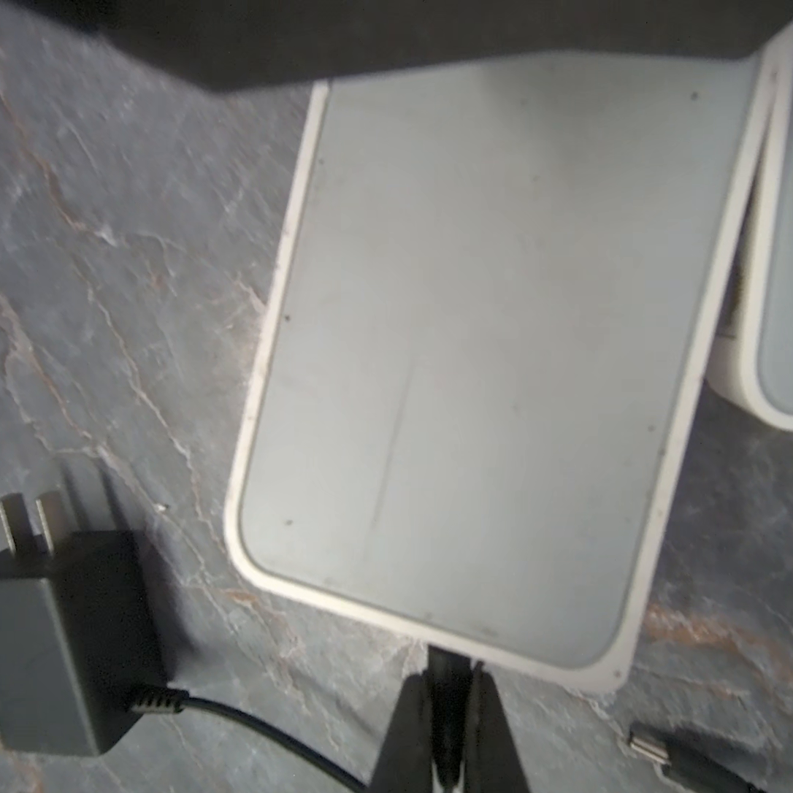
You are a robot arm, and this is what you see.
Pushing the black power adapter at (52,644) leftward: does that bring it nearer the image centre?
No

Interpolating halfway from the small black plug at (447,666) toward the black power adapter at (52,644), is the new point to the left or right of where you started?
Left

Suppose you skip the black power adapter at (52,644) except when it is farther from the camera than the small black plug at (447,666). Do you skip the black power adapter at (52,644)?
No

